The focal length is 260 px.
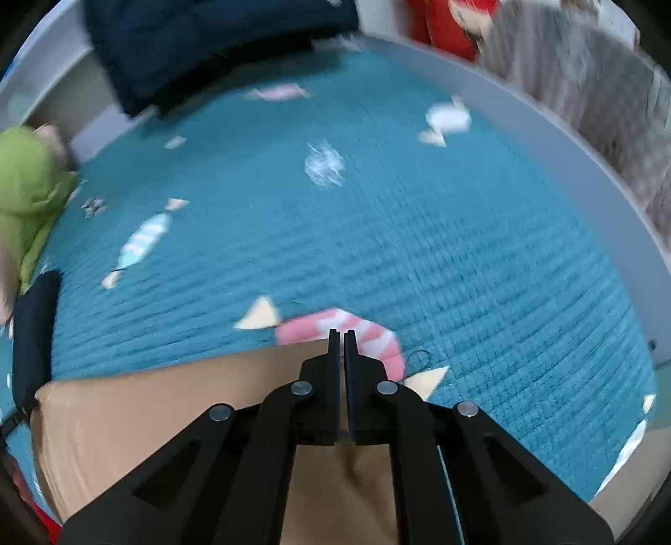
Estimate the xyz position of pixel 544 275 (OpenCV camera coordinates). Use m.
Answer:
(0.217, 0.001, 0.204)

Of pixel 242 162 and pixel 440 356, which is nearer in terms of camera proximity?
pixel 440 356

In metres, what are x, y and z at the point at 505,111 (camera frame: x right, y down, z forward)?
(0.271, -0.260, 0.287)

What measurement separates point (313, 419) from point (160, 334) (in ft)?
0.76

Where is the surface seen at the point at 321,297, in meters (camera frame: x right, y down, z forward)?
(-0.012, 0.020, 0.223)

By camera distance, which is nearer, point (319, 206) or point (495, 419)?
point (495, 419)

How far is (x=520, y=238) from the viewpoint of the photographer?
0.746 feet

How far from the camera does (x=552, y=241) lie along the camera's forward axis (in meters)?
0.22

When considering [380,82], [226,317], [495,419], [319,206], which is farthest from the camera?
[380,82]

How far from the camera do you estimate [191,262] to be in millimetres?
260

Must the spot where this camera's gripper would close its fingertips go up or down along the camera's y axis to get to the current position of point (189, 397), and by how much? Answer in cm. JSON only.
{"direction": "down", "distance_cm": 6.2}

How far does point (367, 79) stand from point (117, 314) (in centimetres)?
62.5

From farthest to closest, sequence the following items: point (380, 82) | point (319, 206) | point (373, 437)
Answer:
point (380, 82), point (319, 206), point (373, 437)

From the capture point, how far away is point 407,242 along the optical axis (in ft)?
0.79

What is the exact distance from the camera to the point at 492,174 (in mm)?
276

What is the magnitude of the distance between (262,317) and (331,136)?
0.893ft

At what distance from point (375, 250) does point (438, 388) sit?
0.442 ft

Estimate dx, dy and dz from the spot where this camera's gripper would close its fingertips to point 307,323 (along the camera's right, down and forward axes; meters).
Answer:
(-0.024, 0.004, 0.083)

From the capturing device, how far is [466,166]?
28.5 centimetres

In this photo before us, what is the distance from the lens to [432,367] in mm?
183

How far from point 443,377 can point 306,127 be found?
1.264 ft

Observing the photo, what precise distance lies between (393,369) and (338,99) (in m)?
0.46

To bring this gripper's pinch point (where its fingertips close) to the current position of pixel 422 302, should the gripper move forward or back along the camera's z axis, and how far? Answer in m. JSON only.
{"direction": "forward", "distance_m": 0.081}

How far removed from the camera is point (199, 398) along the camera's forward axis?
0.548 ft

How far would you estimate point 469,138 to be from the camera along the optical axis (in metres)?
0.32

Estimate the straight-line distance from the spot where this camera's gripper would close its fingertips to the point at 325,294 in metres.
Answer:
0.10
